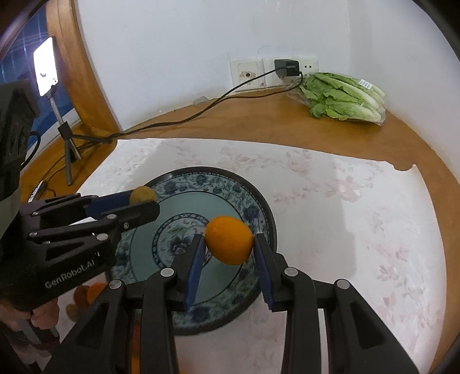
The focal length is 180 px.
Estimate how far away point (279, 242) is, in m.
0.15
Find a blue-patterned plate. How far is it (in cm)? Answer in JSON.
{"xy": [192, 196], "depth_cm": 19.4}
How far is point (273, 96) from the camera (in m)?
0.37
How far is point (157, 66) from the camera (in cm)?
32.1
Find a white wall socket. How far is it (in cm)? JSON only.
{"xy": [309, 65], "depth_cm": 37.8}
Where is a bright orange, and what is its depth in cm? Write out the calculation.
Location: (229, 239)
Edge pixels: (204, 232), (251, 248)
Size in pixels = sqrt((251 - 204)**2 + (248 - 232)**2) = 50 px
Physical size ~ 3.3 cm
Distance from the camera = focal length * physical size / size in pixels = 180 * 3.3 / 50 = 11.9 cm
